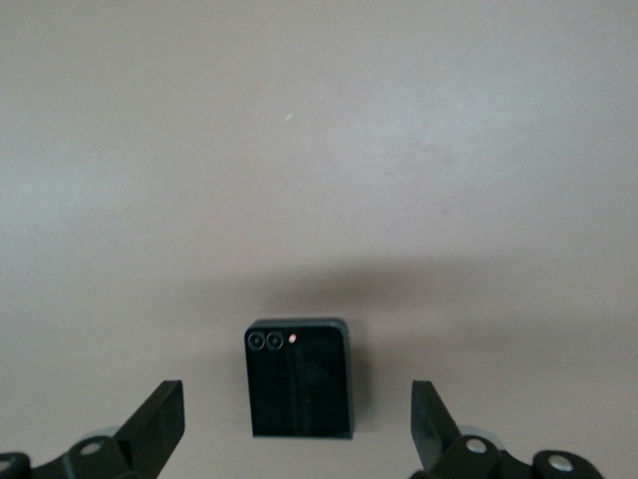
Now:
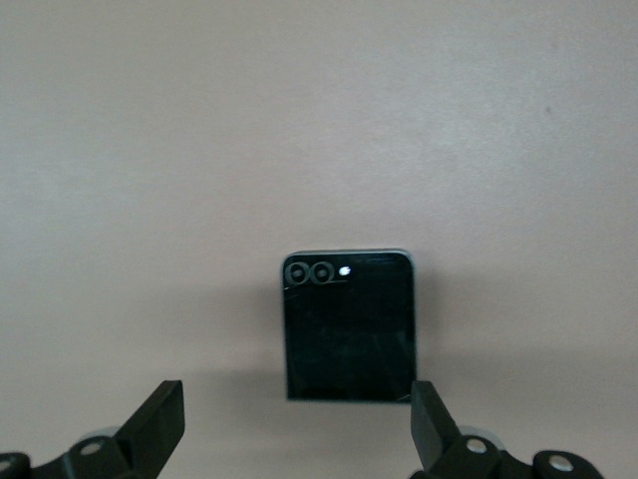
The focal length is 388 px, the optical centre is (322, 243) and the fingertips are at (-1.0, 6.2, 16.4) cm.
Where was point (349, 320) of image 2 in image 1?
[297, 376]
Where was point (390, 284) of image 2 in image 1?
[327, 350]
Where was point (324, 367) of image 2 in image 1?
[279, 412]
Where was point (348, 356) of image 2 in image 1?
[297, 404]
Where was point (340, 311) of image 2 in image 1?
[290, 369]
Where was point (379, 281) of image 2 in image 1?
[318, 347]
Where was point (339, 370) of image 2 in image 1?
[291, 414]
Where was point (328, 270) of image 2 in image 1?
[279, 339]
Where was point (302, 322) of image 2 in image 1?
[261, 378]
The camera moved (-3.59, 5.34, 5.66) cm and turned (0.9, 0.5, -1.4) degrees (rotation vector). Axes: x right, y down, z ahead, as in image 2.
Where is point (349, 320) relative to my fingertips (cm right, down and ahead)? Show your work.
In image 1: (297, 376)
Lens distortion: small
Without the rotation = (297, 376) rotated by (-0.9, -0.5, 1.4) degrees = (290, 382)
Disparity in y = 382 - 320 = 62 px
Pixels from centre = 382 - 243 = 139 px
Depth = (focal length · move down - pixels from centre · move ahead) / disparity = (388 · 5.34 - 139 · 5.66) / 62 = (2071.92 - 786.74) / 62 = 1285.18 / 62 = 20.7 cm
Right of the camera = (x - centre x) · depth / focal length = (349 - 322) · 20.7 / 388 = 1.4 cm
Down from the camera = (y - centre y) · depth / focal length = (320 - 243) · 20.7 / 388 = 4.1 cm
Offset = (right, down, depth) - fingertips = (1.4, 4.1, 20.7) - (-1.0, 6.2, 16.4) = (2.4, -2.1, 4.3) cm
Between the fingers? no
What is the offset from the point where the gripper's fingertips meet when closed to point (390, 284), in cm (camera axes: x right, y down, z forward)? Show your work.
In image 1: (327, 350)
Lens distortion: small
Without the rotation = (327, 350) rotated by (-0.9, -0.5, 1.4) degrees = (321, 357)
Disparity in y = 357 - 284 = 73 px
Pixels from centre = 357 - 243 = 114 px
Depth = (focal length · move down - pixels from centre · move ahead) / disparity = (388 · 5.34 - 114 · 5.66) / 73 = (2071.92 - 645.24) / 73 = 1426.68 / 73 = 19.5 cm
Right of the camera = (x - centre x) · depth / focal length = (390 - 322) · 19.5 / 388 = 3.4 cm
Down from the camera = (y - centre y) · depth / focal length = (284 - 243) · 19.5 / 388 = 2.1 cm
Offset = (right, down, depth) - fingertips = (3.4, 2.1, 19.5) - (-1.0, 6.2, 16.4) = (4.4, -4.1, 3.1) cm
Between the fingers? no
